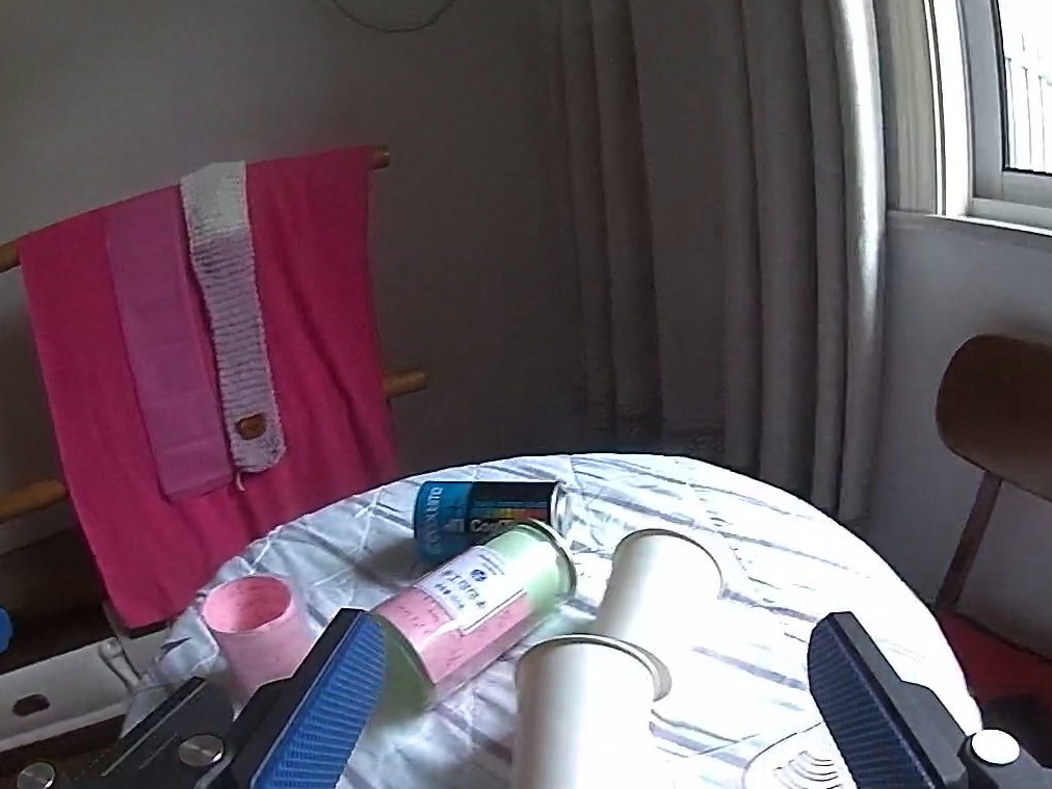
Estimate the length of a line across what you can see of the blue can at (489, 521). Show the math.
Physical size ~ 11.5 cm
Endpoints: (413, 521), (567, 521)
Size in the image = 567 - 413 = 154 px
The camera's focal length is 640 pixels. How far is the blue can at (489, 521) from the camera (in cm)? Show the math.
Distance = focal length * physical size / size in the image = 640 * 11.5 / 154 = 47.8 cm
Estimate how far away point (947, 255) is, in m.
0.78
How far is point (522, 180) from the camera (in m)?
1.52
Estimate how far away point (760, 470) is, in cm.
109.8
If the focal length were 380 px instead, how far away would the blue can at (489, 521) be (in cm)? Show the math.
Distance = focal length * physical size / size in the image = 380 * 11.5 / 154 = 28.4 cm
